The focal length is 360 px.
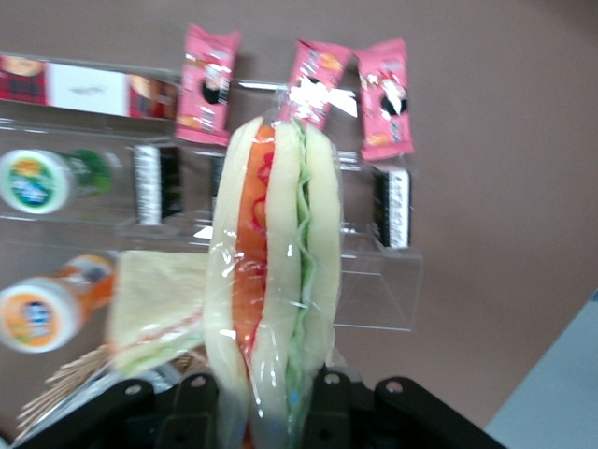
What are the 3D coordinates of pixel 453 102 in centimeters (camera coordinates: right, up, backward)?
(18.9, 15.4, -45.0)

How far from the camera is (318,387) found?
0.105 meters

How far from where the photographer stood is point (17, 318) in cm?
26.1

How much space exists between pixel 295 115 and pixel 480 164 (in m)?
0.254

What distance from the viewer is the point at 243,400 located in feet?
0.379

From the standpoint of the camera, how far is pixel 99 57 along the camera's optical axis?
1.435ft

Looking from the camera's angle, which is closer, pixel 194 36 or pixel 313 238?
pixel 313 238

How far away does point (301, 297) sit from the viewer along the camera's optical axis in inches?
5.04

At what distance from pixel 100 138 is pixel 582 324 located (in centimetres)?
69.7

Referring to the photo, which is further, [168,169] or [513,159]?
[513,159]

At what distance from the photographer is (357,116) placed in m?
0.443

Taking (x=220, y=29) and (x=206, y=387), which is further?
(x=220, y=29)

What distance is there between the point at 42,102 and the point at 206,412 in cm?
38.0

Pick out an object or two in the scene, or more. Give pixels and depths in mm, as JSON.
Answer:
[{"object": "sandwich", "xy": [277, 271], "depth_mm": 129}]

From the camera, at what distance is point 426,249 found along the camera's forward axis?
490 mm

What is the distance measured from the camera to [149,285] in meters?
0.284

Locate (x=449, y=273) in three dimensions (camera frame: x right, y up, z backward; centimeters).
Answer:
(20.3, -6.7, -49.7)

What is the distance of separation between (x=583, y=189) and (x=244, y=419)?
1.778 ft
